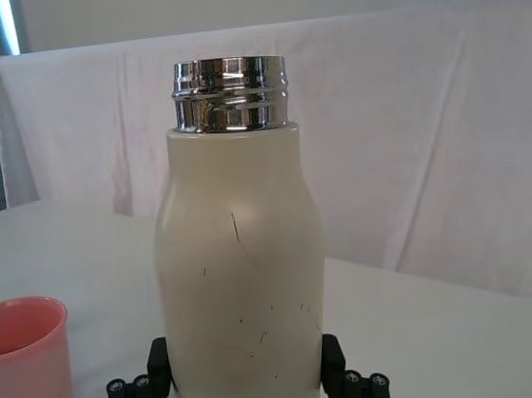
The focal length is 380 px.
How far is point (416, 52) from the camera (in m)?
0.431
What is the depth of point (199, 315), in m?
0.130
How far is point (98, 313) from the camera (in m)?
0.397
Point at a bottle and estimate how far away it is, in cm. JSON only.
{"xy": [239, 254], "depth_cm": 11.9}
